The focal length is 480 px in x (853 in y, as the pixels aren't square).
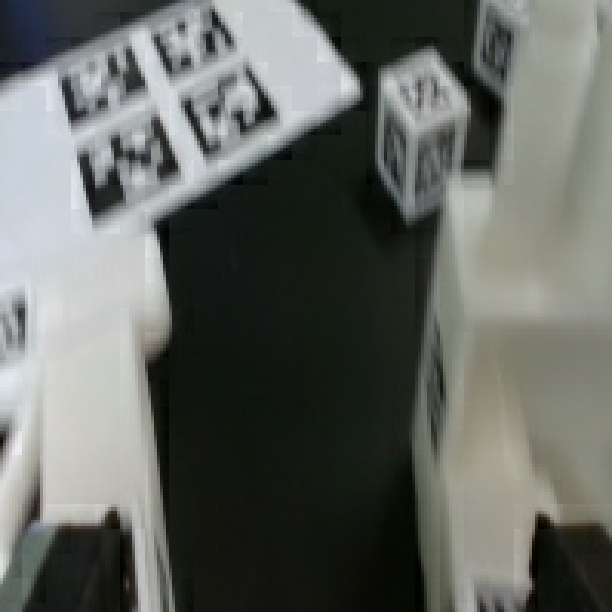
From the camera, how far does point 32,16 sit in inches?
13.97

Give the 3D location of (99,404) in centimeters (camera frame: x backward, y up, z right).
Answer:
(-15.8, -1.8, -6.7)

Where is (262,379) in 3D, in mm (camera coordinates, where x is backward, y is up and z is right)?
(-199, -17, -18)

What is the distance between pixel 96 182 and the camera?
262mm

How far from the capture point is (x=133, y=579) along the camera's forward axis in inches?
5.16

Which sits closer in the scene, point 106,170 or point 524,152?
point 524,152

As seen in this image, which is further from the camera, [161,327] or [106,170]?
[106,170]

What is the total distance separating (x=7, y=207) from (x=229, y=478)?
0.539 feet

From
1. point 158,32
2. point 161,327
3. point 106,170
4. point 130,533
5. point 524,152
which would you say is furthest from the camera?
point 158,32

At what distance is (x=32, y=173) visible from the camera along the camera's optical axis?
10.55 inches

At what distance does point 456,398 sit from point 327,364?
76 mm

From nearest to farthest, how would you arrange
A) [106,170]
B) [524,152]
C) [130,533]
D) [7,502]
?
1. [524,152]
2. [130,533]
3. [7,502]
4. [106,170]

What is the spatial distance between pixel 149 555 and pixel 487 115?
22.4cm

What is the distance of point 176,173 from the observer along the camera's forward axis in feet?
0.863

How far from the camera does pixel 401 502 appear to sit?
173 mm

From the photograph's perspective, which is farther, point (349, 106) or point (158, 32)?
point (158, 32)

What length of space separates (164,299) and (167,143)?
9.3cm

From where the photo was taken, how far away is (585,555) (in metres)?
0.077

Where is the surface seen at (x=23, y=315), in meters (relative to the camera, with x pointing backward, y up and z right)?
(-0.192, -0.002, -0.113)

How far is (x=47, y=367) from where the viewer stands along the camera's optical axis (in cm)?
16.6

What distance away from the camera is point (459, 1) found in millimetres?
335

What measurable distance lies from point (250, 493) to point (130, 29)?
9.55 inches

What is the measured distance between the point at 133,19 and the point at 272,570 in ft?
0.884
